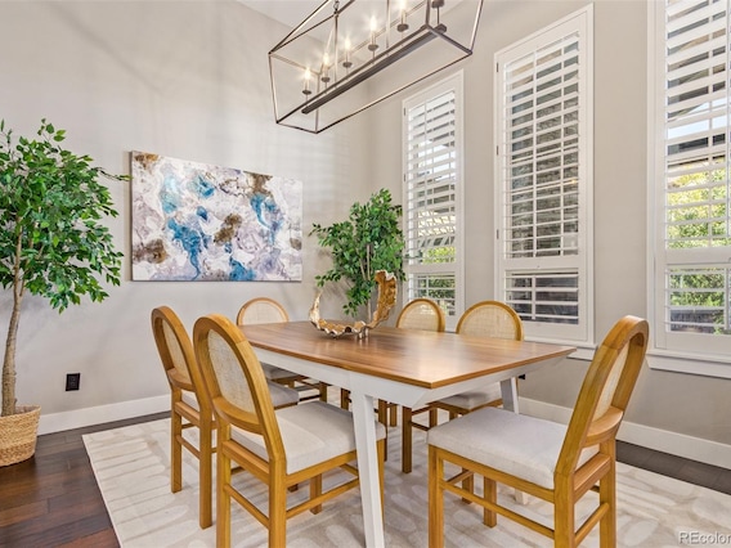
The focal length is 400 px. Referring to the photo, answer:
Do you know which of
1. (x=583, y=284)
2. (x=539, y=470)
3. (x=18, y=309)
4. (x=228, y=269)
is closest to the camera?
(x=539, y=470)

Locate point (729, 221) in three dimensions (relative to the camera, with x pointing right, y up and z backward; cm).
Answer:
(198, 28, -227)

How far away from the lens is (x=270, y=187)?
378cm

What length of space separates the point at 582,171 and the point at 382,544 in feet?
8.67

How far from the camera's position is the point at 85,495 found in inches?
74.6

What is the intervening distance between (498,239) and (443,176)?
2.84 ft

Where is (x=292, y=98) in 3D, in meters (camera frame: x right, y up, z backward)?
(-0.75, 1.79, -4.07)

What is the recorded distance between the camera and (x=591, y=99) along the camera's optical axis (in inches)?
111

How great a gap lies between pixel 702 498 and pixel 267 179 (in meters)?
3.66

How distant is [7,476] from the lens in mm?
2072

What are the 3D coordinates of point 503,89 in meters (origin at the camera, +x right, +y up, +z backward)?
(1.12, 1.51, -3.32)

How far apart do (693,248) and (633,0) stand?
162 centimetres

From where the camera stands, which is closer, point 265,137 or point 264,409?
point 264,409

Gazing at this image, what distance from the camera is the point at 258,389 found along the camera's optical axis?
1.18 m

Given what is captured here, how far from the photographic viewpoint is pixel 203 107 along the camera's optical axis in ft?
11.2

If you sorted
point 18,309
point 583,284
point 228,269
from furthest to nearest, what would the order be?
point 228,269, point 583,284, point 18,309

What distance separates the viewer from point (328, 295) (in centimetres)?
433

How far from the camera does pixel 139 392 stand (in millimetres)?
3077

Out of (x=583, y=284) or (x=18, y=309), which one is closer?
(x=18, y=309)

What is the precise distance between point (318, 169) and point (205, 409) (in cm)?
308

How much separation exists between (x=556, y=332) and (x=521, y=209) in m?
0.99

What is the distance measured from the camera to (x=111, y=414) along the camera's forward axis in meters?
2.92

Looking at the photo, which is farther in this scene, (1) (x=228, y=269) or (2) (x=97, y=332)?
(1) (x=228, y=269)
